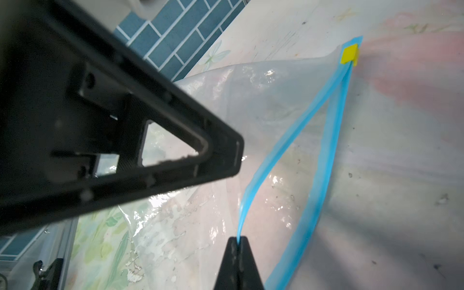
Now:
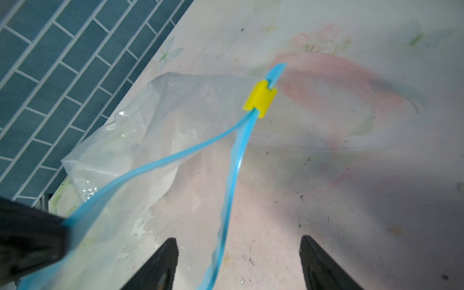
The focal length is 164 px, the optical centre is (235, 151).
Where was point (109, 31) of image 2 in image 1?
[161, 35]
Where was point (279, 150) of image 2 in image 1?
[376, 173]
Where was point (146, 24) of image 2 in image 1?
[195, 30]
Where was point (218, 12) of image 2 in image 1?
[273, 11]
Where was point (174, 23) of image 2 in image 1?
[222, 30]
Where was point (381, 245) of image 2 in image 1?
out of view
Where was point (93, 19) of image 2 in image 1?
[148, 23]
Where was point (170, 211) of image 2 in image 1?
[196, 235]
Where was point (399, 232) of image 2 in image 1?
out of view
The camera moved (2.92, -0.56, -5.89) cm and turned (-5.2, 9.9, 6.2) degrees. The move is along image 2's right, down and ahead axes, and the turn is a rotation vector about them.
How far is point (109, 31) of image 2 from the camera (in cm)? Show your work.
In image 1: (161, 35)
Lens distortion: small, but non-square pixels can throw off triangulation
Estimated depth ≈ 42.1 cm
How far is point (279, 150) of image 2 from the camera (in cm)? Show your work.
In image 1: (376, 173)
Lens distortion: small
Without the rotation = (376, 173) rotated by (5.2, -9.9, -6.2) degrees = (333, 144)
Shift in x = 333 - 279 = 54 px
Pixels from centre = 333 - 235 = 98 px
Depth = (focal length * move right - pixels from centre * move ahead) / shift = (164 * 2.92 - 98 * (-5.89)) / 54 = (478.88 - (-577.22)) / 54 = 1056.1 / 54 = 19.6 cm
